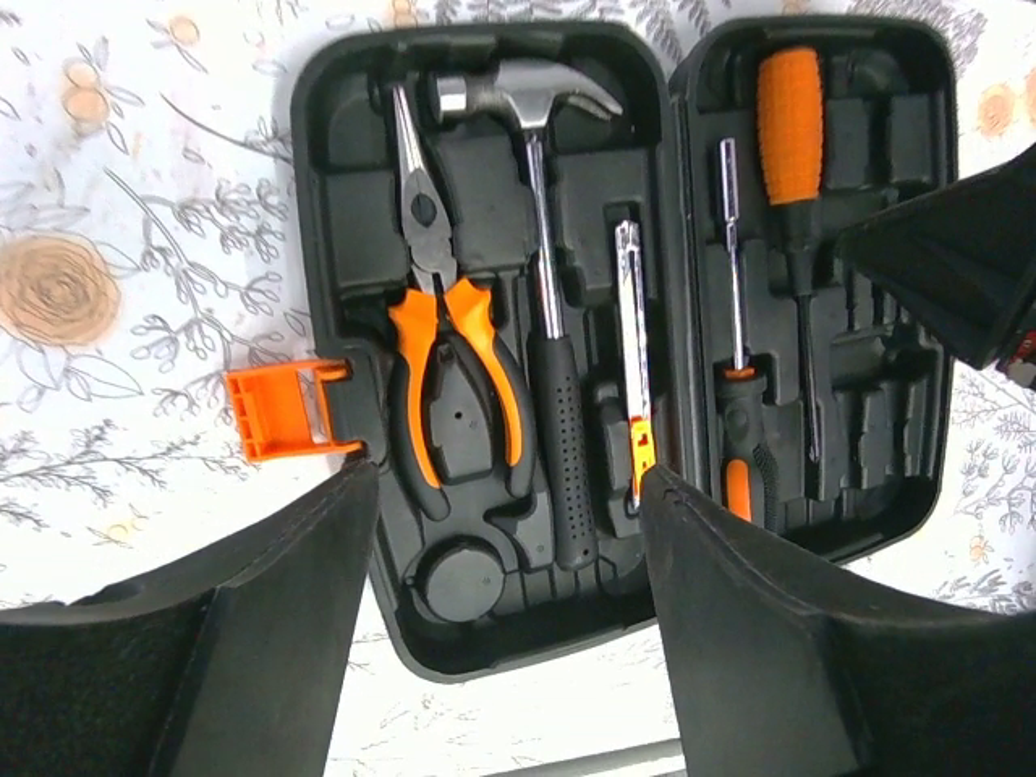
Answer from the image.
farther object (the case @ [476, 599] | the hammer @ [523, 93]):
the case
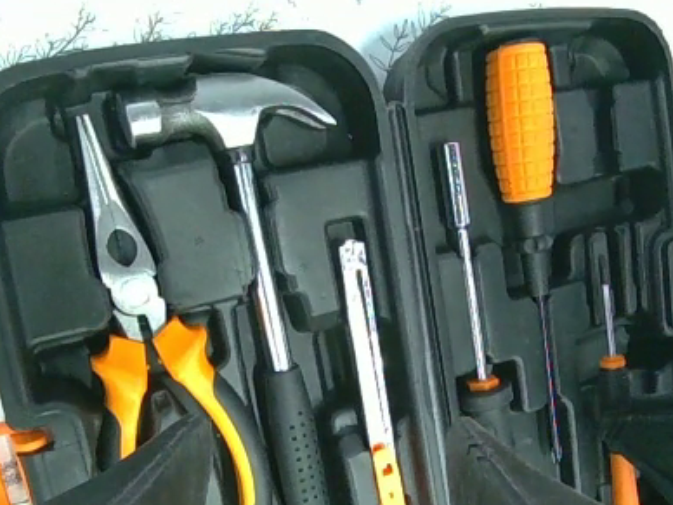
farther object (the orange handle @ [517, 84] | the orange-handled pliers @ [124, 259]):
the orange handle
